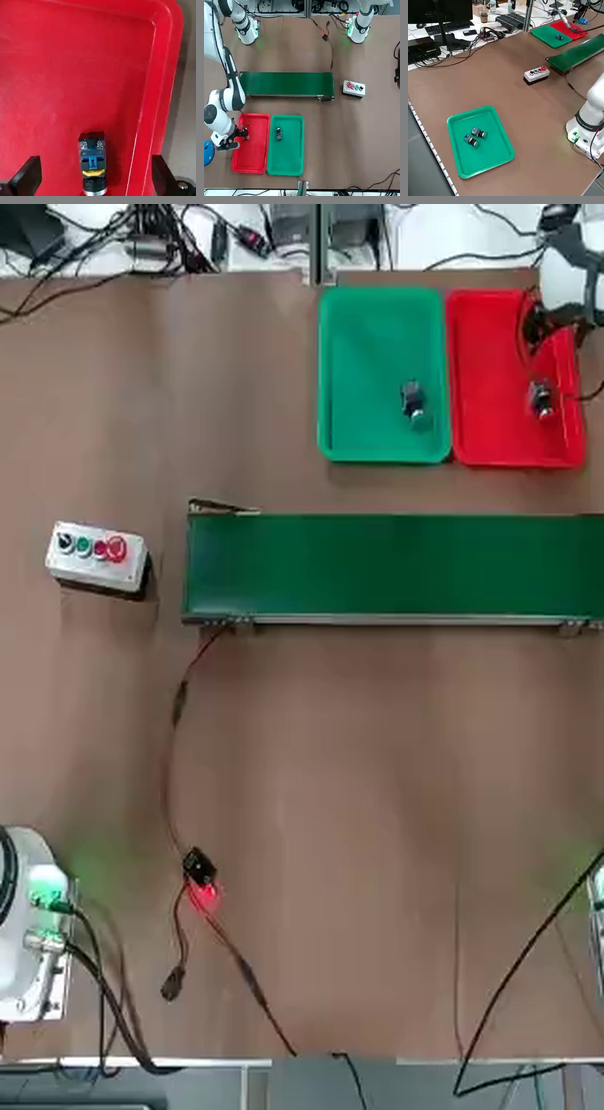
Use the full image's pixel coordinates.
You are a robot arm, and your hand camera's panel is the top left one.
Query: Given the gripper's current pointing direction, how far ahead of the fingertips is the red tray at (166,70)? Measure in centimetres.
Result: Approx. 6.4 cm.
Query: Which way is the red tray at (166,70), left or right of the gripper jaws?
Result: Right.
